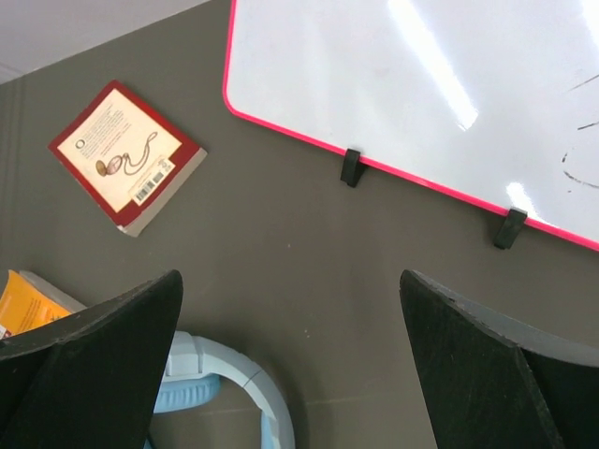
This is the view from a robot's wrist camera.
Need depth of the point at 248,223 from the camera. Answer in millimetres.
387

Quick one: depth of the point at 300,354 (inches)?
13.1

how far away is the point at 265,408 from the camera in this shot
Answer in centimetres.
28.1

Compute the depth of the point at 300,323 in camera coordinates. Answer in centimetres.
34.0

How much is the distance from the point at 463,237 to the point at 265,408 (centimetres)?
21.9

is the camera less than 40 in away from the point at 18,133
Yes.

